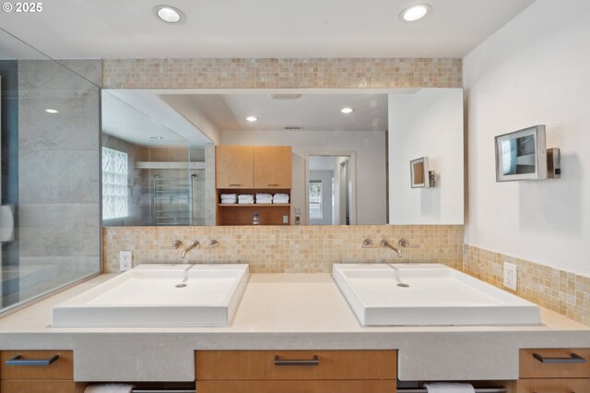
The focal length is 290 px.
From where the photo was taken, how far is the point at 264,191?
1721mm

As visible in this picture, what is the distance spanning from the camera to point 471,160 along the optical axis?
5.48ft

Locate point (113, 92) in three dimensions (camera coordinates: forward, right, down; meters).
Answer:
(1.71, -1.08, -0.62)

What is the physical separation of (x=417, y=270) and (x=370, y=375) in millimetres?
734

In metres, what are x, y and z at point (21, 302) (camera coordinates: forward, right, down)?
(1.32, -1.25, 0.48)

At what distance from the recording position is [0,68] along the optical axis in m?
1.31

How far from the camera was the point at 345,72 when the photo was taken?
5.63ft

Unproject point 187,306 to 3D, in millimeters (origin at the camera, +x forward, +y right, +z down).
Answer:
(1102, -412, 423)

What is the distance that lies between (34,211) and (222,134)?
1031 millimetres

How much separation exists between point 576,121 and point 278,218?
1395mm

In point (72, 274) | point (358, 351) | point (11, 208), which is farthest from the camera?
point (72, 274)

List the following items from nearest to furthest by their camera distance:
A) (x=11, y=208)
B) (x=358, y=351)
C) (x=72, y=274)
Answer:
(x=358, y=351), (x=11, y=208), (x=72, y=274)

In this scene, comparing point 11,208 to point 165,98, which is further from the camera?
point 165,98

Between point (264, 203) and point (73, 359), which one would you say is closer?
point (73, 359)

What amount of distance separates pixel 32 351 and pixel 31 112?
1.13 metres

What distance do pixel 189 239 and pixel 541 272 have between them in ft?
5.83

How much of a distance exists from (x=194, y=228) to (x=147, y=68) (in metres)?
0.99

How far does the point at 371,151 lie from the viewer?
173cm

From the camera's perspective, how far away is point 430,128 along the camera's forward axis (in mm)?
1748

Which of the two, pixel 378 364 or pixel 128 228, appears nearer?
pixel 378 364

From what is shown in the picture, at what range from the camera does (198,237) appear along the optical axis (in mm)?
1748

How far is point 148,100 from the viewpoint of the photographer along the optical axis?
1.74 m

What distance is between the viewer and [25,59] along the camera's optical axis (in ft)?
4.61
